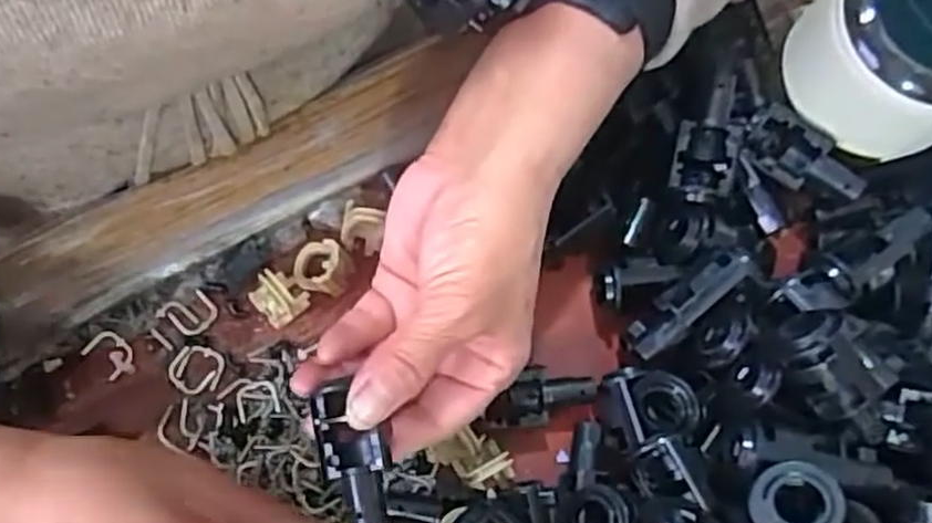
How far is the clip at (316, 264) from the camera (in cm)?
34.1
